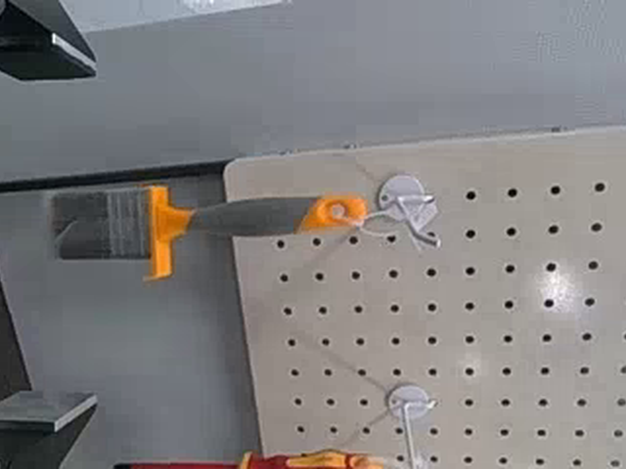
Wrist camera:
### Could you tell me how far apart the surface at (233, 339) and the surface at (533, 85) really are? Measure in inches. Digits only.
12.7

### Which is further off, the surface at (233, 339) or the surface at (137, 247)?
surface at (233, 339)

### Range to the surface at (14, 282)? Measure in inches. Digits only.
16.3

### Compute the norm of the vector from the surface at (14, 282) to the surface at (241, 411). Measure in inches. Digits only.
10.3

